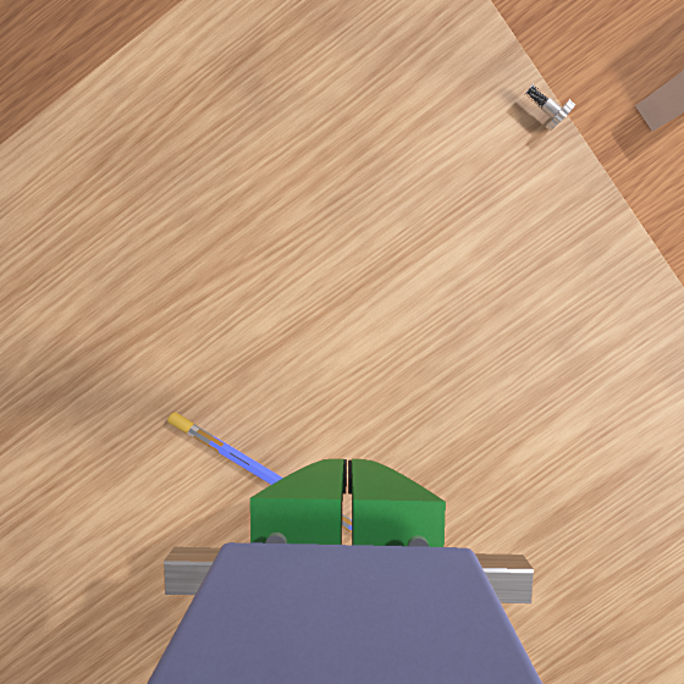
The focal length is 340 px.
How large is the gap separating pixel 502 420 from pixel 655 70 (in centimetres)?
127.2

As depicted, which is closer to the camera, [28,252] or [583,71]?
[28,252]

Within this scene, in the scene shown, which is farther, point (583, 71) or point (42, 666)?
point (583, 71)

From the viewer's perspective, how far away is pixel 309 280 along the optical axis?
0.638ft

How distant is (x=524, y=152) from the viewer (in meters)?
0.19

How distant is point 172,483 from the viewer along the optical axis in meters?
0.20

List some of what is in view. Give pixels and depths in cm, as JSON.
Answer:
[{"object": "bolt", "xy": [550, 106], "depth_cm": 18.0}, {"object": "pencil", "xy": [232, 453], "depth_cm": 19.4}]

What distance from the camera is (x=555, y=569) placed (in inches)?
8.05

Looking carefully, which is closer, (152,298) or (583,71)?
(152,298)

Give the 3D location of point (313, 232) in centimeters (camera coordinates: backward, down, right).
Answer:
(-19.3, -6.3, -1.6)

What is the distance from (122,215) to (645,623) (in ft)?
1.30

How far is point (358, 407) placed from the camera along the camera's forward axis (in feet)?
0.65

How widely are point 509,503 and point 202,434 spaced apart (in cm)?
18.7

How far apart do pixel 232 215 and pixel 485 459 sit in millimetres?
206

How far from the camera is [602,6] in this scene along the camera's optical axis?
885mm

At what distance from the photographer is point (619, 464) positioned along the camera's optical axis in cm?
20.1

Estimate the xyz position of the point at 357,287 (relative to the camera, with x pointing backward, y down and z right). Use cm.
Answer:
(-19.5, -3.1, 0.9)

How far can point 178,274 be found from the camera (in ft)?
0.64
